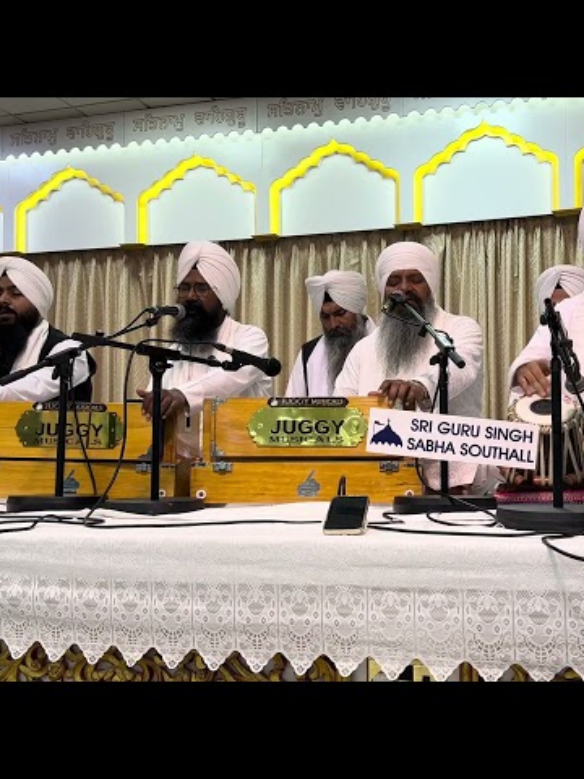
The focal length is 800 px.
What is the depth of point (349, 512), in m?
1.582
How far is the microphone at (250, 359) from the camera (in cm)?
224.0
